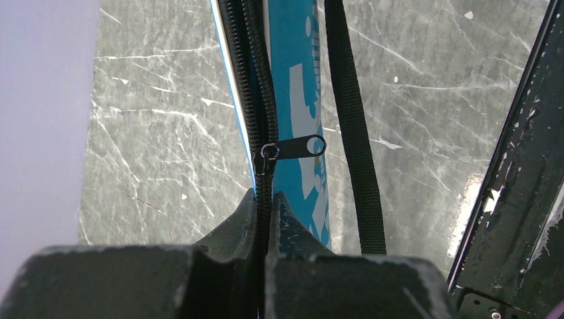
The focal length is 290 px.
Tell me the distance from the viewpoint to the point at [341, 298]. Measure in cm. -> Around 3.1 cm
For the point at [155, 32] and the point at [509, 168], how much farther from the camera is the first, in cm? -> Around 17.2 cm
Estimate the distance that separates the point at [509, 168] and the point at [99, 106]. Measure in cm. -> Around 69.9 cm
